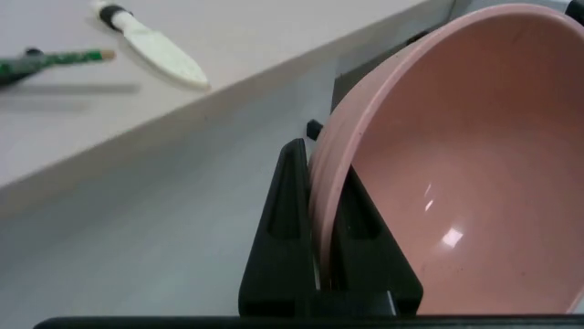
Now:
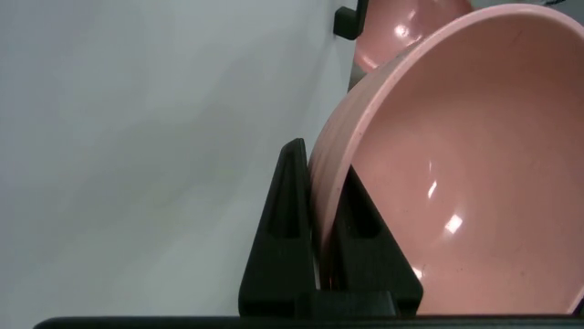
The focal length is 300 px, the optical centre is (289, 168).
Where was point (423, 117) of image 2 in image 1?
hidden
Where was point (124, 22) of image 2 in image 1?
[191, 210]
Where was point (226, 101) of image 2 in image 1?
[232, 230]
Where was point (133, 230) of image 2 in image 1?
[167, 306]
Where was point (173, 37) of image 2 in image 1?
[211, 210]
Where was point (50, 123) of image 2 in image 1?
[151, 256]
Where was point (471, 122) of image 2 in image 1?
hidden
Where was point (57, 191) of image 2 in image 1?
[142, 286]
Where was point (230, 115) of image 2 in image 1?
[233, 236]
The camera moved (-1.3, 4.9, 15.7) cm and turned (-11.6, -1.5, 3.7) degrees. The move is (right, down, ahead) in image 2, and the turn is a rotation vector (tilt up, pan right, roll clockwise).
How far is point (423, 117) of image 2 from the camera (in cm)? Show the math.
In image 1: hidden, so can't triangulate
Depth ~ 14.8 cm
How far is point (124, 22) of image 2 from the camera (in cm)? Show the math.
In image 1: (191, 210)
Lens distortion: small
Without the rotation = (191, 210) rotated by (11.6, 1.5, -3.7) degrees = (201, 155)
Parallax in y = 155 - 22 = 133 px
Pixels from centre = 155 - 168 = -13 px
Depth = (focal length * move down - pixels from centre * move ahead) / parallax = (300 * 4.9 - (-13) * 15.7) / 133 = (1470 - (-204.1)) / 133 = 1674.1 / 133 = 12.6 cm
